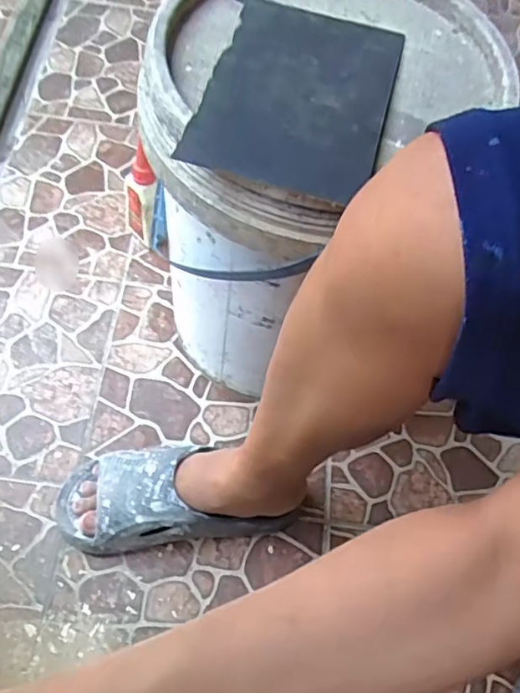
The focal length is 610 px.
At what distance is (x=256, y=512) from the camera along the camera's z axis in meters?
0.640

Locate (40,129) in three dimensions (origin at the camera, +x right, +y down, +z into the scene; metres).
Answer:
(-0.347, -0.337, 0.983)

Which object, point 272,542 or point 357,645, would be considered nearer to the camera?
point 357,645

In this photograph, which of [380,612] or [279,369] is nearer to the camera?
[380,612]

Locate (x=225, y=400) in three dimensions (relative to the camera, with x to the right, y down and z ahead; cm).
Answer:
(-4.5, 7.2, 77.5)

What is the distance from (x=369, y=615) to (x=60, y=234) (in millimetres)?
738

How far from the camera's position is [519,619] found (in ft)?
0.989

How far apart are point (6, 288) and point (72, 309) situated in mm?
95

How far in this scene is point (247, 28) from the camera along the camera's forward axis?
53.8cm

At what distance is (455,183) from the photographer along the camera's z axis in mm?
246

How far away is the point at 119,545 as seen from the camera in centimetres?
64.3

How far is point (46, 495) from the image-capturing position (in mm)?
681

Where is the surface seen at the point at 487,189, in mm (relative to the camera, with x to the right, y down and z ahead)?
(85, -58, 240)

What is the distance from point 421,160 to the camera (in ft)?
0.870

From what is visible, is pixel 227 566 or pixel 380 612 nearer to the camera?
pixel 380 612

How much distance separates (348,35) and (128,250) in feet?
1.421

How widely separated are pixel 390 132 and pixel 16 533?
21.72 inches

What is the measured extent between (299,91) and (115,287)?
1.397 feet

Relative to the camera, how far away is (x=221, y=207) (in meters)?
0.478

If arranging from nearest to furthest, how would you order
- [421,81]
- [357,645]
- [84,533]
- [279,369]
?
1. [357,645]
2. [279,369]
3. [421,81]
4. [84,533]

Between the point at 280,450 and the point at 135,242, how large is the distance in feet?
1.548

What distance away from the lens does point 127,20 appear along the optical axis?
1134 mm

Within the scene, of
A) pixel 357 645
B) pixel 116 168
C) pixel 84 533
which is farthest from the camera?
pixel 116 168
